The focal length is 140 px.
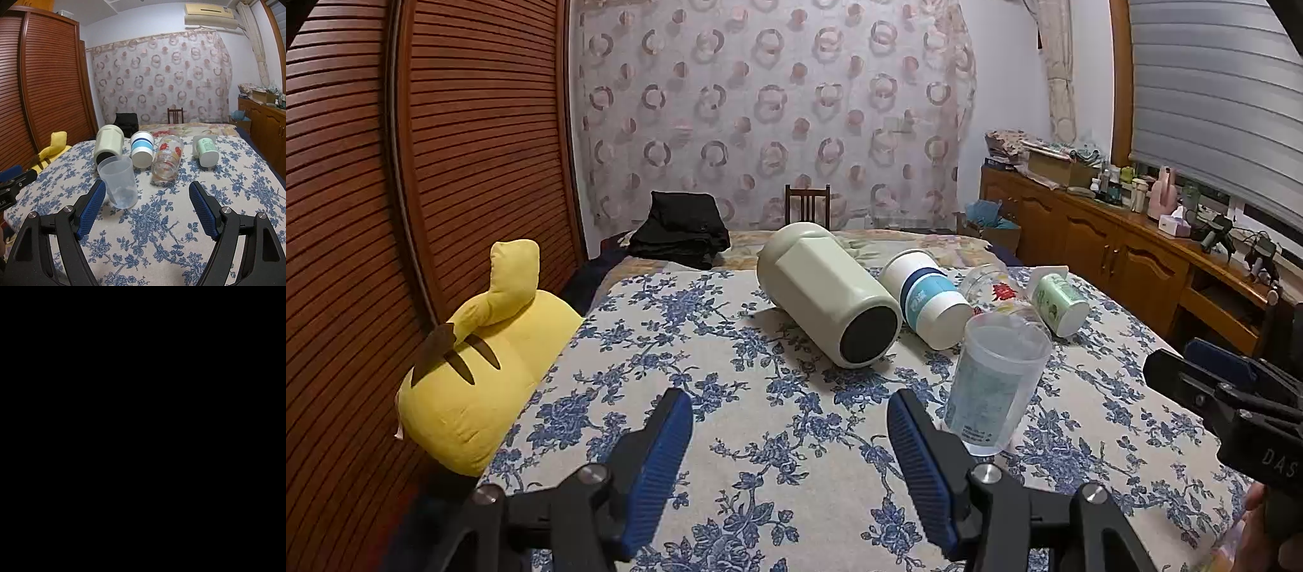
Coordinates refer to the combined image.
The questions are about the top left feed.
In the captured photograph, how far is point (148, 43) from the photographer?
1.715 meters

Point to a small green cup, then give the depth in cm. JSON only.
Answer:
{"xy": [207, 151], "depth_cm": 27.0}

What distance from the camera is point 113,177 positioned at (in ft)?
0.611

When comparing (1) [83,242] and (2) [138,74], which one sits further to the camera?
(2) [138,74]

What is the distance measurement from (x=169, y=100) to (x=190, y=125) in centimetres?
79.8

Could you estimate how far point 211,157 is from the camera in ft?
0.895

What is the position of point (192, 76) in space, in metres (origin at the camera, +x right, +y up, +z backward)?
(0.752, 1.018, -1.786)

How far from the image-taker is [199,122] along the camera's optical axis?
204.6 cm

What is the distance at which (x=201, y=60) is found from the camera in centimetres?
163.4

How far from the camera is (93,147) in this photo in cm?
50.8

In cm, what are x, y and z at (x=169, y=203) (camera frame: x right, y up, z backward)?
(4.6, -10.5, -21.5)

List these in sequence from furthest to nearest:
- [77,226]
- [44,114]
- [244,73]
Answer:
1. [244,73]
2. [44,114]
3. [77,226]

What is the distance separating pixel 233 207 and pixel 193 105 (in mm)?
2035

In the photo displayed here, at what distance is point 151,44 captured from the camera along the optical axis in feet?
5.610

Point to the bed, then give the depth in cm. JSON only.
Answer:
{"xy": [250, 176], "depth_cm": 22.2}

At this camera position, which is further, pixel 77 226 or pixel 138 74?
pixel 138 74

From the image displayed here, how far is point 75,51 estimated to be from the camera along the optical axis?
1.039 metres

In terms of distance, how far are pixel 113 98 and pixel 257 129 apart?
2235 mm

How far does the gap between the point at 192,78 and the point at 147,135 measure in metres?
1.886
